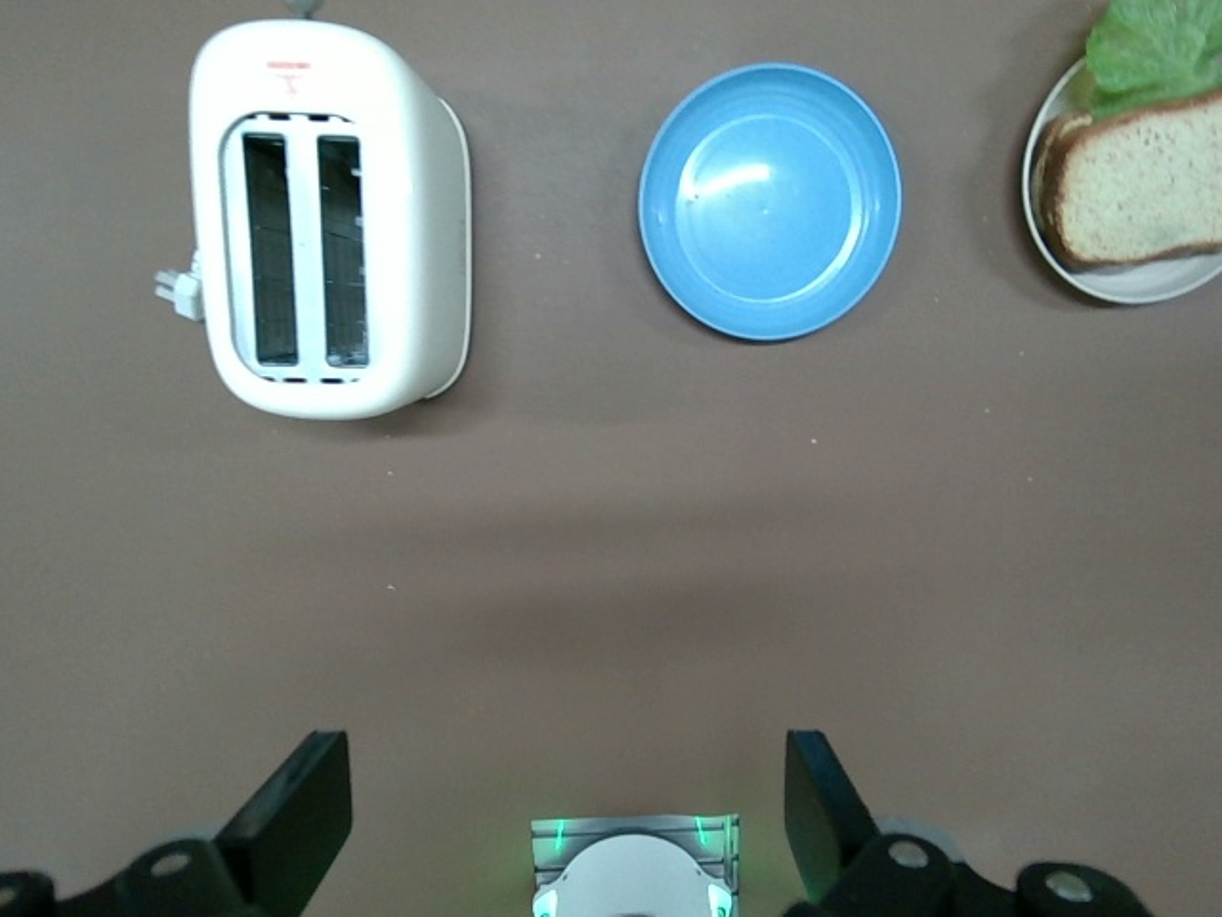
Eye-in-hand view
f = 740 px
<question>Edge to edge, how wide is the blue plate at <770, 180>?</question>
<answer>19.8 centimeters.</answer>
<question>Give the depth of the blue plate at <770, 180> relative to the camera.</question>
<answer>56.7 centimeters.</answer>
